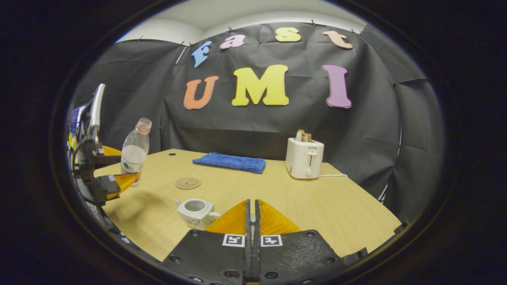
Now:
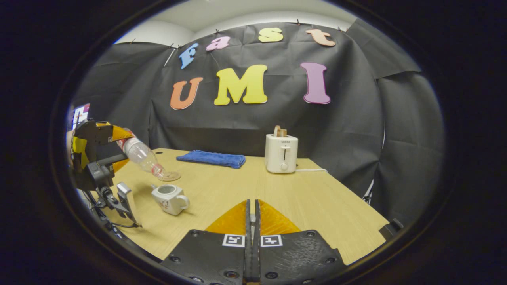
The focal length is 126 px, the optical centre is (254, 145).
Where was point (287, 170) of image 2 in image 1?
[311, 176]
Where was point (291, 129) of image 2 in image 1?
[313, 133]
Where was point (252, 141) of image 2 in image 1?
[272, 144]
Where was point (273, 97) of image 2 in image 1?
[295, 99]
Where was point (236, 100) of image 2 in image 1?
[255, 101]
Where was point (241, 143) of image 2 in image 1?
[261, 146]
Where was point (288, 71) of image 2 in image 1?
[309, 73]
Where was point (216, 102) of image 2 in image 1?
[234, 102]
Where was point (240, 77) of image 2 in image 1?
[259, 77]
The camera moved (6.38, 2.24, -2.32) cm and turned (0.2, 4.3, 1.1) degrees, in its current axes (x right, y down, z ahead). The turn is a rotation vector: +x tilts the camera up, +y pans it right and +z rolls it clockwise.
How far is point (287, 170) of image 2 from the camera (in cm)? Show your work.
Match in image 1: (311, 176)
Lens distortion: too large to triangulate
Estimated depth ≈ 50.7 cm
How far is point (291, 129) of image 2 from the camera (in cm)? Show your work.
Match in image 1: (313, 133)
Lens distortion: too large to triangulate
Estimated depth ≈ 69.5 cm
